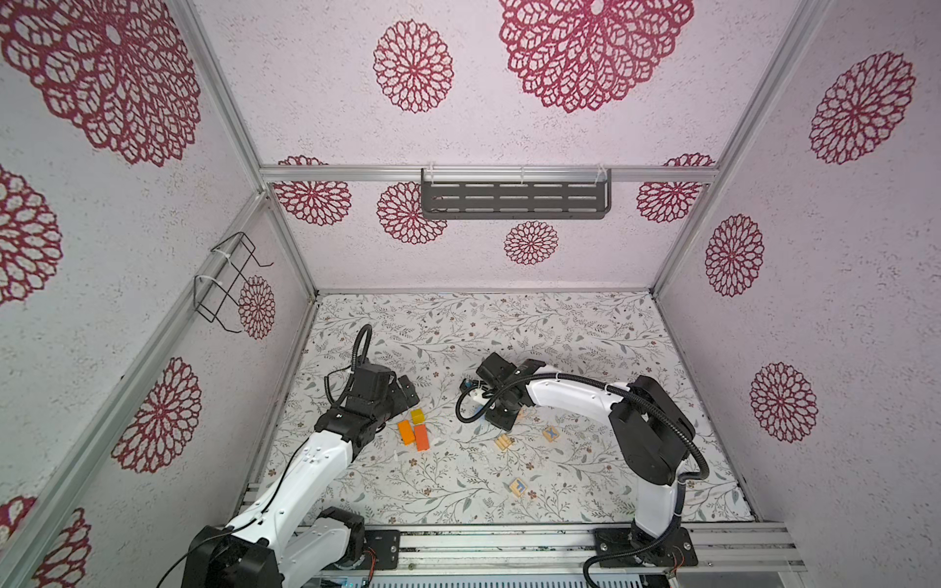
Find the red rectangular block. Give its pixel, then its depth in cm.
(420, 431), 92.1 cm
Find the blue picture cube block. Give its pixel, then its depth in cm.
(518, 486), 82.4 cm
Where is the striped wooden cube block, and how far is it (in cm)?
(502, 442), 89.3 cm
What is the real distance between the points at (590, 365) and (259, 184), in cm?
102.1
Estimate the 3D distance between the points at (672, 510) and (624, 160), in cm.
81.5
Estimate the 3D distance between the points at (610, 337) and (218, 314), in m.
1.02
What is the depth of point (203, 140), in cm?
77.2
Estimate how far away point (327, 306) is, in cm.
119.9
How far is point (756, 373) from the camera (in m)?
0.86
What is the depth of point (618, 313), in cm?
118.7
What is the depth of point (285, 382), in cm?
105.5
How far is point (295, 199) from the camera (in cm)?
101.6
